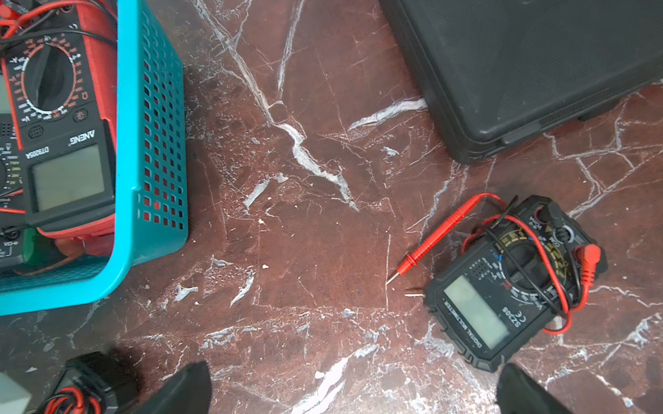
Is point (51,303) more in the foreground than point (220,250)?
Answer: yes
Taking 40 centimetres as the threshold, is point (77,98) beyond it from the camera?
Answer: no
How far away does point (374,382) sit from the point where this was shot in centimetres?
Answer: roughly 24.8 centimetres
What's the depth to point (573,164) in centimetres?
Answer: roughly 23.8 centimetres
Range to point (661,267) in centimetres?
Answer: roughly 21.4 centimetres
